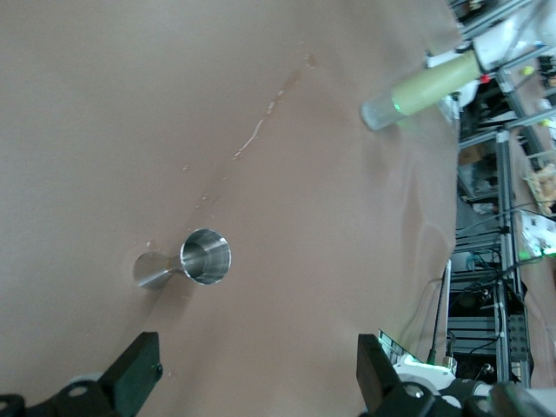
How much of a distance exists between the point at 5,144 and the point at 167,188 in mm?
154

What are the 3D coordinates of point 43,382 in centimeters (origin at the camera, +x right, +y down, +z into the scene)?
(-20.3, 14.5, 28.4)

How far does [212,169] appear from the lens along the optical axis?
45.1 centimetres

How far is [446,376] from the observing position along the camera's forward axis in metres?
0.551

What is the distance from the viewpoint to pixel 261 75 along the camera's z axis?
0.560 meters

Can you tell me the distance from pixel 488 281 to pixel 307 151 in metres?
1.276

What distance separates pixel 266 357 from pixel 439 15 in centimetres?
157.0

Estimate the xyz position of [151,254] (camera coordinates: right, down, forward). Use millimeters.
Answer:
(-143, 46, 371)

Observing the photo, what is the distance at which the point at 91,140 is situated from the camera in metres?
0.355

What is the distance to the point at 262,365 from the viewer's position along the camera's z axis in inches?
17.09

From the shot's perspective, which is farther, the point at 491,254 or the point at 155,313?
the point at 491,254

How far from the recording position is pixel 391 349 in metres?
0.629

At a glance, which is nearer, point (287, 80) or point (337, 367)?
point (337, 367)

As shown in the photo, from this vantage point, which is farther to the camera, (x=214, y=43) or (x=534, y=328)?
(x=534, y=328)

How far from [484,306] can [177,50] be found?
1516 millimetres

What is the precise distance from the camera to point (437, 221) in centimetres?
89.7

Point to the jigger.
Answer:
(191, 261)

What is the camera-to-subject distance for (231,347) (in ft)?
1.345
